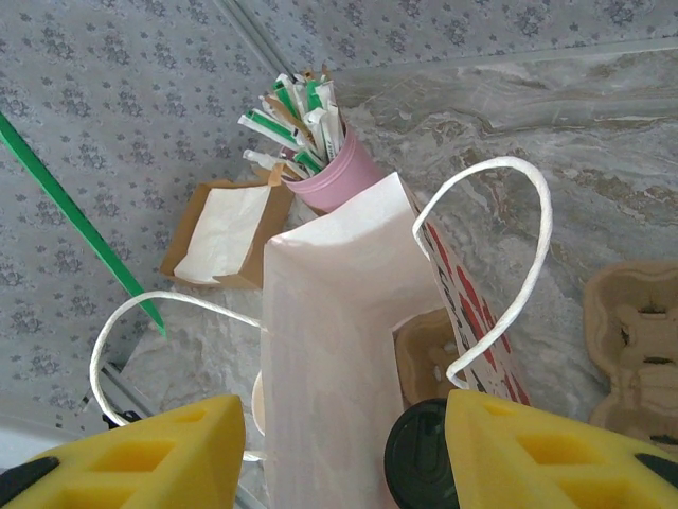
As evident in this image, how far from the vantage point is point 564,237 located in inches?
18.23

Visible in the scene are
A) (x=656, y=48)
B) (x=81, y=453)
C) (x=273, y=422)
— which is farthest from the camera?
(x=656, y=48)

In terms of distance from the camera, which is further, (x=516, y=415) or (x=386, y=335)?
(x=386, y=335)

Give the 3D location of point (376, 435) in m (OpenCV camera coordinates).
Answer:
(0.030, 0.152, 0.348)

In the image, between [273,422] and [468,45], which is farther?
[468,45]

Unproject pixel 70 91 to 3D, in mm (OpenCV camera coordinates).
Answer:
(-438, -265, 664)

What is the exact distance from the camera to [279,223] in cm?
70.3

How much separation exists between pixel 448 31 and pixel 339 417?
63.6cm

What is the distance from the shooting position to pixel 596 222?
452mm

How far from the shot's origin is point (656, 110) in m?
0.476

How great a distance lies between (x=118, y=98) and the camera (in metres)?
0.720

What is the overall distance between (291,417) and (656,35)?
64.3 cm

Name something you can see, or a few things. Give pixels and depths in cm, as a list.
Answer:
- round black lid [418, 461]: 30.0 cm

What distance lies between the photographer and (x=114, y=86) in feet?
2.337

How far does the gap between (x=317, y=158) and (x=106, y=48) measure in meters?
0.497

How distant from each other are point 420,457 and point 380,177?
36.6cm

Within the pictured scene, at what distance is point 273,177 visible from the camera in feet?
1.466

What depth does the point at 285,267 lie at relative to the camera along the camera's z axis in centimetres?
31.4
